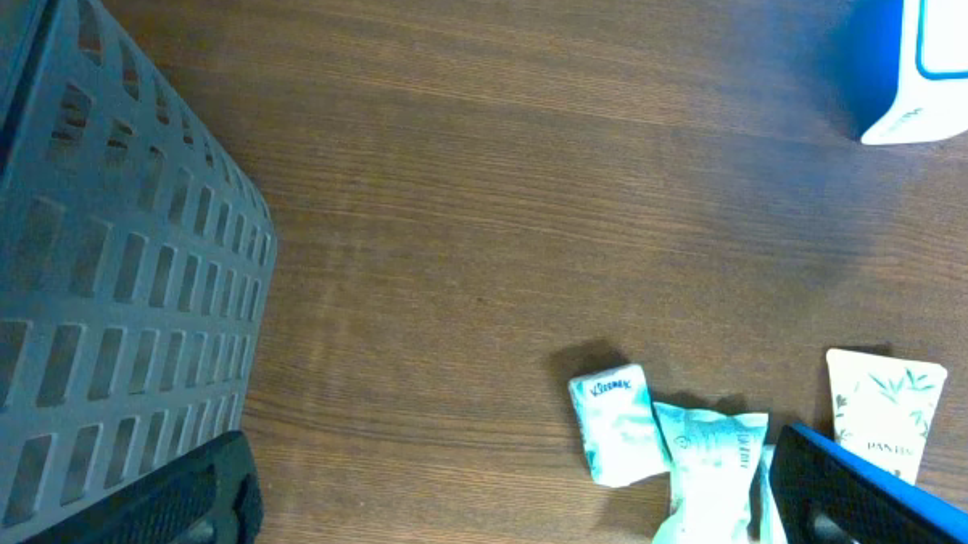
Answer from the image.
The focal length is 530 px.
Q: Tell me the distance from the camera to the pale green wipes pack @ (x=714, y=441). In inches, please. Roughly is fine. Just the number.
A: 14
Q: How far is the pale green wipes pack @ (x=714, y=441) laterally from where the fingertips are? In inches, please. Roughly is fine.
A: 5 to the right
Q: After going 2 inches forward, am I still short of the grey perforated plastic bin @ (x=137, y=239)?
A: Yes
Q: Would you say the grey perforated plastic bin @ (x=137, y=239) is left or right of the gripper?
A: left
